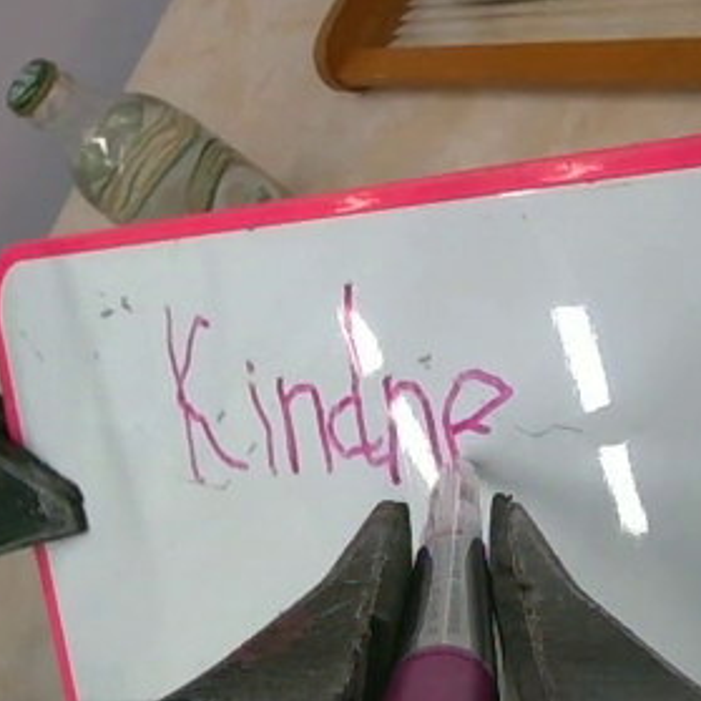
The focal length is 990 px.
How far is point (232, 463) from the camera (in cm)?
27.0
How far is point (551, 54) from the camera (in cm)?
46.9
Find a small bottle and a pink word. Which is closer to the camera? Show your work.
Small bottle: at (144, 159), depth ≈ 45.6 cm
Pink word: at (307, 428), depth ≈ 24.9 cm
Comparison: 24.9 < 45.6
Closer: pink word
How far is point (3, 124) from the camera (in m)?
0.750
